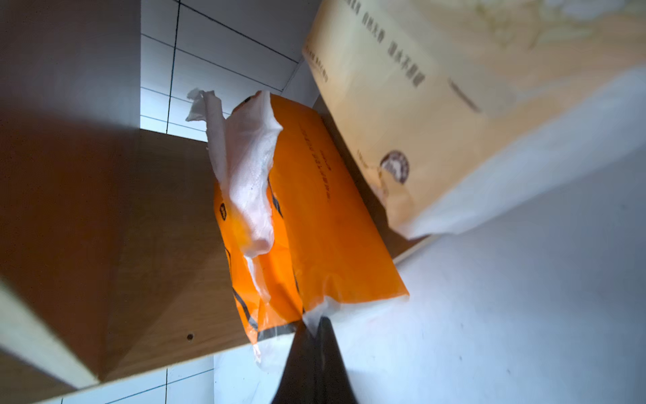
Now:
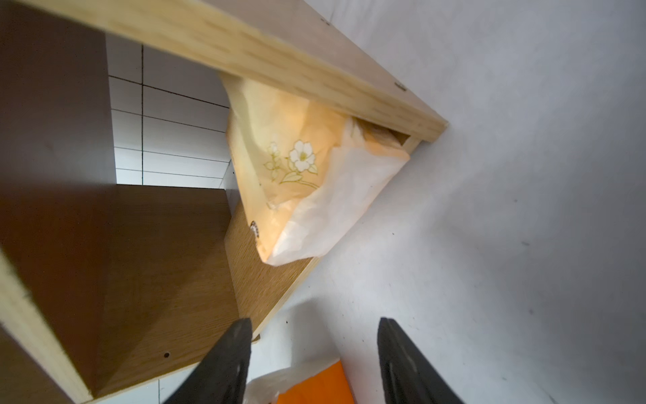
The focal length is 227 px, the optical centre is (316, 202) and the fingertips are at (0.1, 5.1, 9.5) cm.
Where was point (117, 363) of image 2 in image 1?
[131, 340]
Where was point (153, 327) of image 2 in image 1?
[175, 301]
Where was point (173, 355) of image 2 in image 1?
[197, 338]
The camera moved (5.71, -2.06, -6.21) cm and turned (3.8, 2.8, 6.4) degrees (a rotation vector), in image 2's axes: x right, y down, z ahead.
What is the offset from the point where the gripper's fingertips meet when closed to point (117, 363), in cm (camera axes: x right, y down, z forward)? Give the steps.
Match in image 1: (131, 340)
Lens distortion: small, but non-square pixels can throw off triangulation
Depth ≈ 22.7 cm
Right of the camera ≈ -20.0 cm
Down from the camera ≈ 15.1 cm
From the fingertips = (right, down, depth) - fingertips = (-20.0, 15.1, 22.7) - (0.1, 5.1, 9.5) = (-20.1, 10.0, 13.2) cm
Between the fingers? no
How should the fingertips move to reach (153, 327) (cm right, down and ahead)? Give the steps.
Match in image 1: (175, 301)
Lens distortion: small
Without the rotation = (175, 301) rotated by (-3.8, -2.8, -6.4) degrees = (168, 340)
Disparity in x = 168 - 153 = 15 px
Pixels from centre = 168 - 316 = -148 px
Depth = (focal length * move right - pixels from centre * move ahead) / disparity = (227 * 5.71 - (-148) * (-6.21)) / 15 = (1296.17 - 919.08) / 15 = 377.09 / 15 = 25.1 cm
Right of the camera ≈ -18.1 cm
Down from the camera ≈ 13.0 cm
From the fingertips = (right, down, depth) - fingertips = (-18.1, 13.0, 25.1) - (0.1, 5.1, 9.5) = (-18.2, 7.9, 15.6) cm
Between the fingers? no
